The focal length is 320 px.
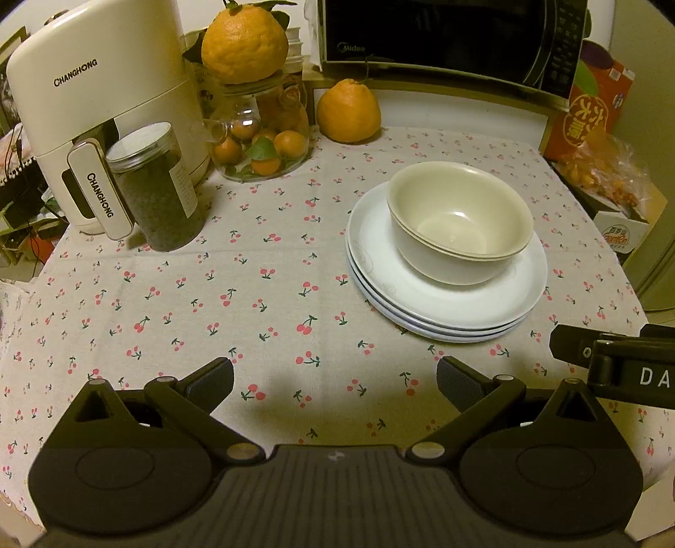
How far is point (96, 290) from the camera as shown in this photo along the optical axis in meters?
0.26

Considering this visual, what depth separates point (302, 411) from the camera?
199 mm

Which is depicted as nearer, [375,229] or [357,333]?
[357,333]

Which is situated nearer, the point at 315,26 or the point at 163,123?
the point at 163,123

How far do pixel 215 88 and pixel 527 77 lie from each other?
0.49 metres

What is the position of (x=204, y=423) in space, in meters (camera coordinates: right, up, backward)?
(-0.033, -0.035, -0.070)

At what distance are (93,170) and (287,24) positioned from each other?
0.28 metres

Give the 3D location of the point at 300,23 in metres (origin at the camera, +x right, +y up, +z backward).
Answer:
(-0.055, 0.411, -0.359)

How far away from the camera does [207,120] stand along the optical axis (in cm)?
32.8

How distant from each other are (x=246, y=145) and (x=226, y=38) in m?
0.14

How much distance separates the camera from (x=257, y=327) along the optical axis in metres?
0.24

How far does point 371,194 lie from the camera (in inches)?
11.00

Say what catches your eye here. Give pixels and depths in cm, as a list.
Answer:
- dark jar (157, 189): 24.4 cm
- large orange (244, 38): 22.5 cm
- bowls (459, 219): 26.6 cm
- plates (443, 307): 24.0 cm
- fruit jar (262, 139): 33.3 cm
- cherry-print table (252, 295): 25.9 cm

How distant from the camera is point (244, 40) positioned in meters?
0.23

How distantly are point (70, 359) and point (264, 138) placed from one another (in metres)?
0.32

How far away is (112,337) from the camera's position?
0.23m

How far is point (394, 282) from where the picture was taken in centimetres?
25.2
